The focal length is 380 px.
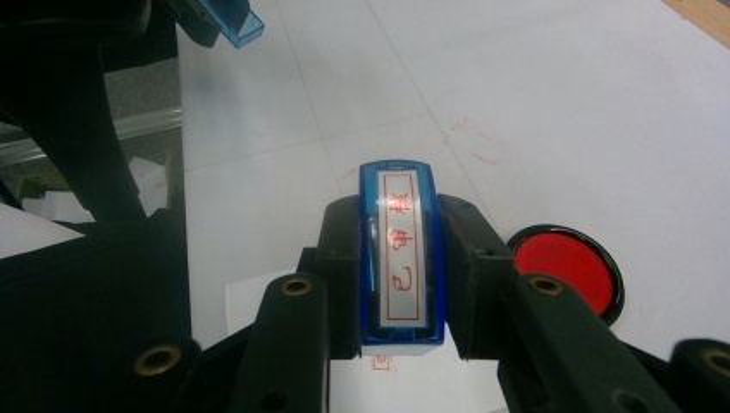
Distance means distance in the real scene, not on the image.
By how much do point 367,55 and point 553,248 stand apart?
23.6cm

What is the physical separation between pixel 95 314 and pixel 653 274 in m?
0.342

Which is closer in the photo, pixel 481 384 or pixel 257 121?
pixel 481 384

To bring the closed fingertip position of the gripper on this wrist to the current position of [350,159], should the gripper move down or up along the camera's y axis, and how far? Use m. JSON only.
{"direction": "up", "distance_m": 0.042}

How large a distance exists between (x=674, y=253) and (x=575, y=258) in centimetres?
7.3

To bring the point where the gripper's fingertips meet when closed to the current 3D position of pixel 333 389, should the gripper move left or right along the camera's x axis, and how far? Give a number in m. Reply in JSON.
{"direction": "left", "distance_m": 0.025}

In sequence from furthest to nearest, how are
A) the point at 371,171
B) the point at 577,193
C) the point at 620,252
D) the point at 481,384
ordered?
the point at 577,193 → the point at 620,252 → the point at 481,384 → the point at 371,171

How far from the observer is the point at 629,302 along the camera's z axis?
22.0 centimetres

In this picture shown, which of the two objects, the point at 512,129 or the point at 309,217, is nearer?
the point at 309,217

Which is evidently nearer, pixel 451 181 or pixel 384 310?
pixel 384 310

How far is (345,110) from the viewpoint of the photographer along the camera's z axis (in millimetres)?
311

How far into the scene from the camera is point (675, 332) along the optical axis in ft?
0.690

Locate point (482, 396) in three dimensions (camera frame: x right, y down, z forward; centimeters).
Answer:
(6.2, 10.0, 19.4)

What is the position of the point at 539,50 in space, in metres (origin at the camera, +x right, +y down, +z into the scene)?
(0.166, -0.147, 0.352)

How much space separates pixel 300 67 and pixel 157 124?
1.073 m

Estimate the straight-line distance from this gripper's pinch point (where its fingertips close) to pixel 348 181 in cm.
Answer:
16.3

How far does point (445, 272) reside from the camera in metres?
0.087

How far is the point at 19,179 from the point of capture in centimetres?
115.4

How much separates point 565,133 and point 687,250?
114mm

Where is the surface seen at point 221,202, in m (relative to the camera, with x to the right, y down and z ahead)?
(-0.101, -0.003, 0.264)

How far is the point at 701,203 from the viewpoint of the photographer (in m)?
0.258

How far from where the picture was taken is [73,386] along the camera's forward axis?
0.194 meters

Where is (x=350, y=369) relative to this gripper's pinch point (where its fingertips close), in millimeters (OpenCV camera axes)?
(-16, 82, 90)

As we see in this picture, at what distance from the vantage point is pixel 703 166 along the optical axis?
0.276 metres

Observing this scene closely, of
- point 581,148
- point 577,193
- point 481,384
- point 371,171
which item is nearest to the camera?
point 371,171

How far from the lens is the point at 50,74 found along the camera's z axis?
312 millimetres
